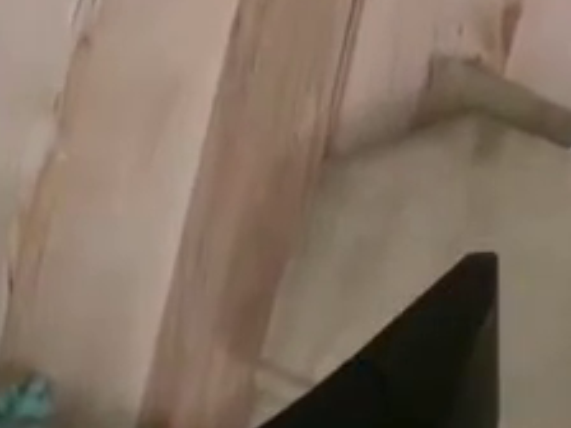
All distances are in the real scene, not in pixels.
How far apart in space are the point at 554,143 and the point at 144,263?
5.59 inches

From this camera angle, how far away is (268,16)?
26.8cm

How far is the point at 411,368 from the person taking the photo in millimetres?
73

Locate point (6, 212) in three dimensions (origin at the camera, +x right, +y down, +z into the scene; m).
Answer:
(-0.090, -0.002, 0.311)

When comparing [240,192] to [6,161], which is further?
[6,161]

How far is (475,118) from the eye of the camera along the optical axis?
0.826 ft

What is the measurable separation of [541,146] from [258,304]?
0.107 metres

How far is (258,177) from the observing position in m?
0.279

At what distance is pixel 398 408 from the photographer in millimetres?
66

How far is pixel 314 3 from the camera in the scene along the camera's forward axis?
263 millimetres

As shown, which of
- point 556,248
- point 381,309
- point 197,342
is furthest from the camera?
point 197,342

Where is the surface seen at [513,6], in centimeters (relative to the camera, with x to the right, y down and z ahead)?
(6.9, -6.4, 24.2)

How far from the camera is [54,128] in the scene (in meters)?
0.299

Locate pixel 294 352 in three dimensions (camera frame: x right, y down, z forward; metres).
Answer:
(0.004, 0.046, 0.286)

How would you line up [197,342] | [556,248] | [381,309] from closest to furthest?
[556,248] → [381,309] → [197,342]

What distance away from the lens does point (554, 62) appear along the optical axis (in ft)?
0.789

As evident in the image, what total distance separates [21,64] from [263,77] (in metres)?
0.082

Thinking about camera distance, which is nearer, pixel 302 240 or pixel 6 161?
pixel 302 240

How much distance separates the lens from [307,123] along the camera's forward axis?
0.270 meters

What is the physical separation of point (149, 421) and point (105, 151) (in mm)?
93

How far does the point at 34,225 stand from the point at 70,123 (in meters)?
0.037

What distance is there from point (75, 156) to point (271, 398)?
103 millimetres

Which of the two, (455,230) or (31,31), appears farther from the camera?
(31,31)
